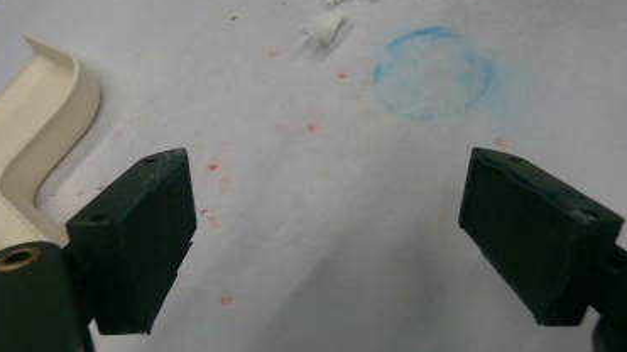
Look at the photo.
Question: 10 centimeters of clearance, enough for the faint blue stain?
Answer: yes

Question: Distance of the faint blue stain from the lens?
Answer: 14.9 centimeters

